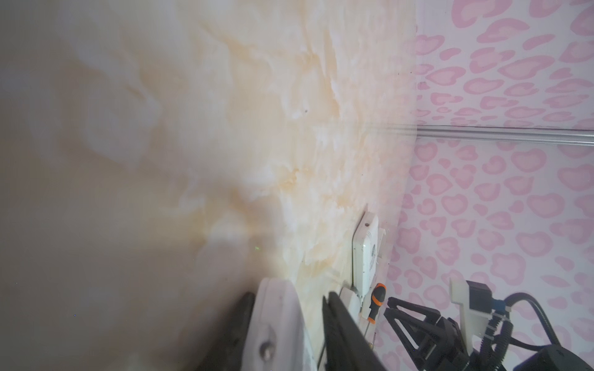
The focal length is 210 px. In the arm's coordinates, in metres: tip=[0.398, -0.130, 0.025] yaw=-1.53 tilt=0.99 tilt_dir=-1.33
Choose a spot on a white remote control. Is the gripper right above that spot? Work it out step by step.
White remote control: pixel (279, 321)
Spot straight below the gripper: (287, 305)
Gap right in the image ≈ -0.011 m
Gap up in the image ≈ 0.004 m
Image right, in the arm's axes = (cos(yaw), sin(yaw)) = (cos(-1.53), sin(-1.53)) = (0.041, -0.999)
Image up, in the arm's axes = (-sin(yaw), cos(yaw)) = (0.999, 0.041)
Move = gap right × image right + gap up × image up = -0.011 × (0.041, -0.999) + 0.004 × (0.999, 0.041) = (0.004, 0.011) m
Target = tip + move = (0.398, -0.130) + (0.004, 0.011) = (0.402, -0.119) m
Length of the move = √(0.004² + 0.011²) = 0.012 m
Lined up (within 0.02 m)? 0.012 < 0.02, so yes
